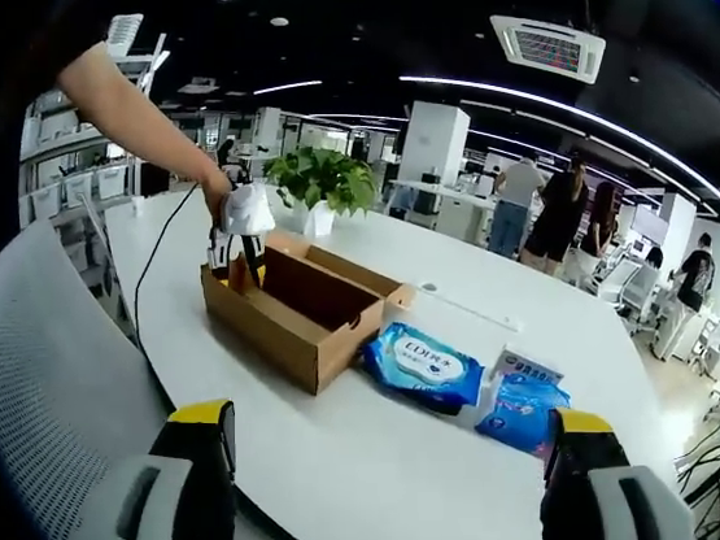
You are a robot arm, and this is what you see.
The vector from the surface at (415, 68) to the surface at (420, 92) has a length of 4.3 feet.
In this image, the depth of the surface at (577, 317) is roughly 2.1 feet.
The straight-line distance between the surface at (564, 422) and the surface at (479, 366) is 1.1 feet.
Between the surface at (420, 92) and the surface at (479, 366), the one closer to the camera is the surface at (479, 366).
